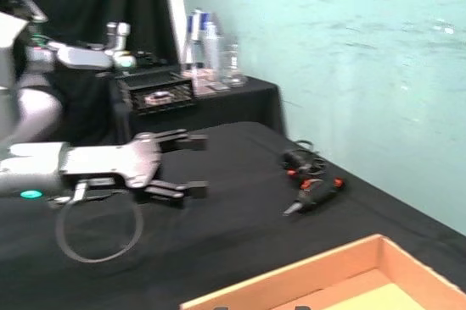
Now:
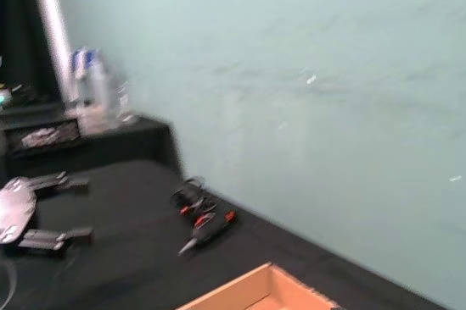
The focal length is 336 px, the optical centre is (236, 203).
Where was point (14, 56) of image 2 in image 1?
[140, 22]
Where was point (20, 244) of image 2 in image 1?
[147, 190]
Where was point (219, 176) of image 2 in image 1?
[325, 141]
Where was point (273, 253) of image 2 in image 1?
[384, 225]
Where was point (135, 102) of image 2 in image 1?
[245, 64]
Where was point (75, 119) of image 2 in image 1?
[190, 80]
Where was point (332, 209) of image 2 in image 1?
[456, 185]
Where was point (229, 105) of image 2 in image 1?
[344, 64]
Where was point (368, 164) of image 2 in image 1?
out of view
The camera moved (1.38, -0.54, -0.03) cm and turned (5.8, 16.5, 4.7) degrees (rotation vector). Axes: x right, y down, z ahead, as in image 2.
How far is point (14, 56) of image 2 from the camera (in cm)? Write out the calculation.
In image 1: (140, 22)
Lens distortion: small
Corrected for the turn = (140, 22) rotated by (-5.8, -16.5, -4.7) degrees = (15, 55)
Shift in x = 15 - 14 = 1 px, too small to triangulate
Depth ~ 193.6 cm
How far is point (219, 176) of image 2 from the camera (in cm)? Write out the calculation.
In image 1: (325, 141)
Lens distortion: small
Corrected for the turn = (325, 141) rotated by (-5.8, -16.5, -4.7) degrees = (222, 174)
Shift in x = 222 - 219 = 3 px, too small to triangulate
Depth ~ 114.0 cm
